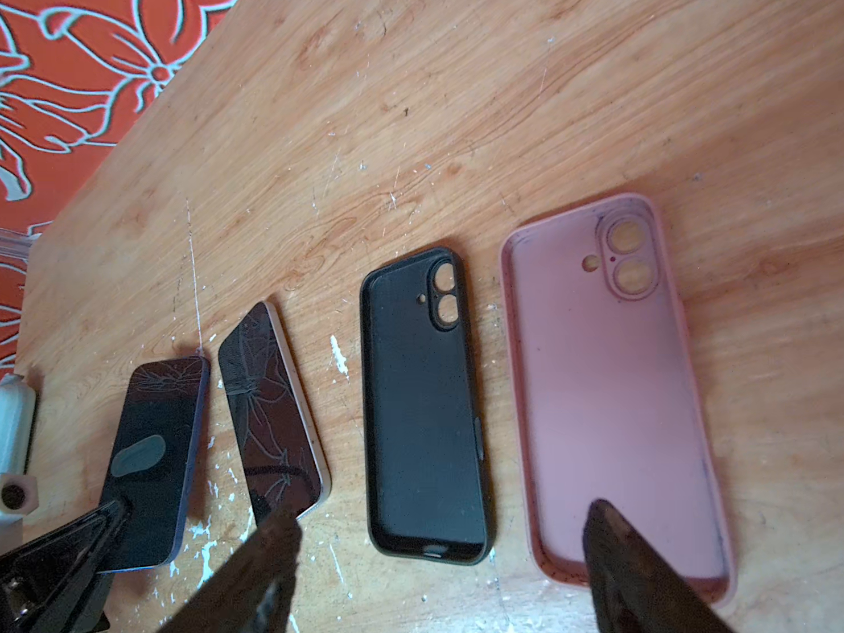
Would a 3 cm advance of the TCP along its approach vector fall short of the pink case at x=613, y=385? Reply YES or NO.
YES

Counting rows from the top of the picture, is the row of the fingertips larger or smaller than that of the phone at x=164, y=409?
The row number is larger for the fingertips.

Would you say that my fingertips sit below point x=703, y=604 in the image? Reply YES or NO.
NO.

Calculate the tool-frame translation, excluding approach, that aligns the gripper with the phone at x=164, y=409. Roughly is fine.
Move the gripper 25 cm left and 14 cm down.

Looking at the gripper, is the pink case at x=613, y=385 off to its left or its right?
Easy: right.

